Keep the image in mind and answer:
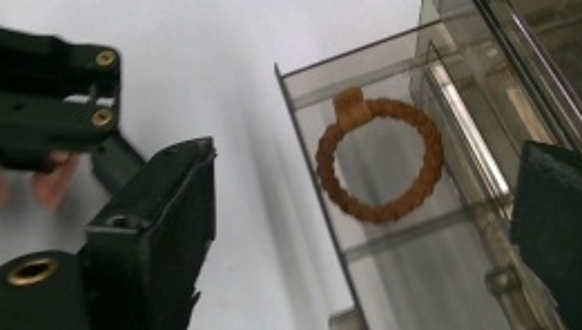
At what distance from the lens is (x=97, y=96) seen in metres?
0.163

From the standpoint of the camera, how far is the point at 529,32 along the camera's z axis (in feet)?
0.456

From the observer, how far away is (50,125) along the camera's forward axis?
0.489 feet

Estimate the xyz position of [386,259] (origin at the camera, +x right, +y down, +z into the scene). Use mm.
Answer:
(44, 43, 221)

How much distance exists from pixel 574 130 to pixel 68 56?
0.155 meters

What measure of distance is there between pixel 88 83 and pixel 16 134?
0.090ft

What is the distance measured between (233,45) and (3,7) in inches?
6.26

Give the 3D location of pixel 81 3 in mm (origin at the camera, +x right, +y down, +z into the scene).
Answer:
(-134, -104, 309)

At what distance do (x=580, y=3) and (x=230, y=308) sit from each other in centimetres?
20.9

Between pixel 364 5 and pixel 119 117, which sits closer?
pixel 119 117

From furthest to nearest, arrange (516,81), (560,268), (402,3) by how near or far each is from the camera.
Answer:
(402,3) → (516,81) → (560,268)

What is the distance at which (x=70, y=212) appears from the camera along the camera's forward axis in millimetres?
252

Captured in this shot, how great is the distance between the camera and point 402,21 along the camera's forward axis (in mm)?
274

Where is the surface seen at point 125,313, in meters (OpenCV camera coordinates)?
(-0.023, 0.021, 0.070)

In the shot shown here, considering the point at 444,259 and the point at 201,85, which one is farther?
the point at 201,85

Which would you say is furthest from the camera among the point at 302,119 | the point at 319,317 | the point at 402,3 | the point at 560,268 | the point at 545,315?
the point at 402,3

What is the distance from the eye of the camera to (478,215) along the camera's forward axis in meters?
0.212

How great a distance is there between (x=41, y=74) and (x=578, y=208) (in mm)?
156

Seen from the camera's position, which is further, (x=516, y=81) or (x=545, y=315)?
(x=545, y=315)

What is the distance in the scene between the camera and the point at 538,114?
0.137 m

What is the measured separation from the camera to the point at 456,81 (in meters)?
0.188

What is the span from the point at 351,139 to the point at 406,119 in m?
0.047

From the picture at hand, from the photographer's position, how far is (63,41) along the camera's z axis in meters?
0.158
